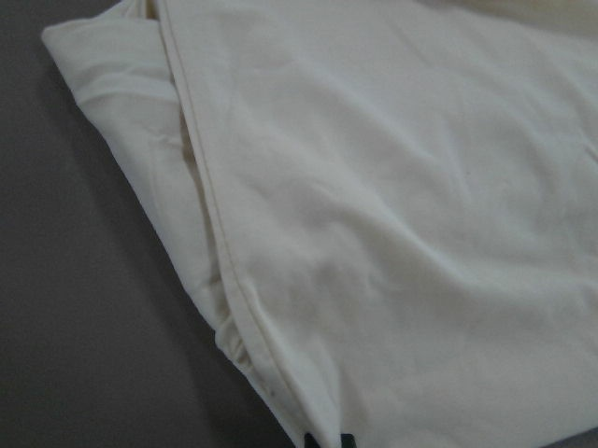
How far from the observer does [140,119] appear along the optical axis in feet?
0.57

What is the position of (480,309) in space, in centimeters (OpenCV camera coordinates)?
(7.9, 3.6, 19.0)

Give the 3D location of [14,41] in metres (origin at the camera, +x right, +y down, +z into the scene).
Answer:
(-0.118, -0.077, 0.179)

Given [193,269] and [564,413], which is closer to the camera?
[193,269]

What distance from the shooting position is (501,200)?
0.21 metres

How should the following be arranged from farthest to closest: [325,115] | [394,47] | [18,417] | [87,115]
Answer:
[394,47], [325,115], [87,115], [18,417]

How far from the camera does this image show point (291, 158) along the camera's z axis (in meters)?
0.18

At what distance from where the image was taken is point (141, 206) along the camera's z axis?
175mm

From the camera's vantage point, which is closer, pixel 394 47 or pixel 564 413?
pixel 564 413

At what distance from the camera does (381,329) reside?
179 millimetres

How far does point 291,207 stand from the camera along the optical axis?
17.7 centimetres

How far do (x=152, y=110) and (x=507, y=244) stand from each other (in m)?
0.17

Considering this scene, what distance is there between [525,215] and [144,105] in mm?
180

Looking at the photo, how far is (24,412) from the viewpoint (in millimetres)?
149

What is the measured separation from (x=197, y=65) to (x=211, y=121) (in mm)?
29

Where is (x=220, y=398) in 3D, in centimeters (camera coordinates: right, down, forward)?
(-2.9, 6.4, 16.1)

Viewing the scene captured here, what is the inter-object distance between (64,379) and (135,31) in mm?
144

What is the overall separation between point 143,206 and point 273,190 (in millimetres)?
51

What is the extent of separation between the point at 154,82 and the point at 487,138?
0.508 feet

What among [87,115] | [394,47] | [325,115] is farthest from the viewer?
[394,47]

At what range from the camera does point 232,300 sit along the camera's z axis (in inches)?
6.30

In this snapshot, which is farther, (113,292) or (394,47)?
(394,47)

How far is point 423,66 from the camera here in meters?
0.22
